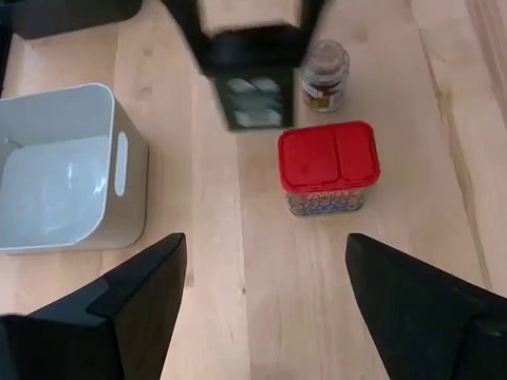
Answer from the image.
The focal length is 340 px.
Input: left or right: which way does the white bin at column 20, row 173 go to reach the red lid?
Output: right
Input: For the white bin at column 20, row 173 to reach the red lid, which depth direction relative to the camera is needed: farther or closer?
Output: closer
